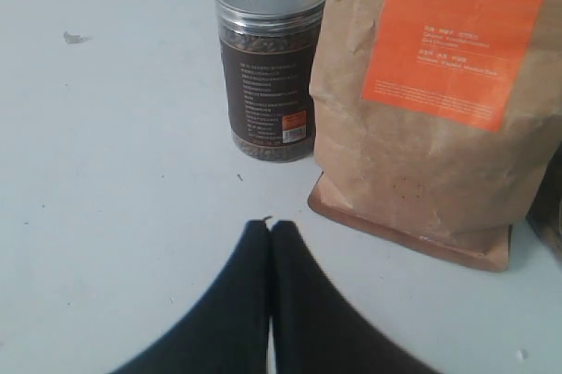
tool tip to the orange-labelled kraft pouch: 13.6 cm.
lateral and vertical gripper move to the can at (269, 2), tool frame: Right: 0.1 cm; up: 4.9 cm.
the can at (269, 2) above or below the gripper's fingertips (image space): Above.
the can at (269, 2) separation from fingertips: 18.8 cm.
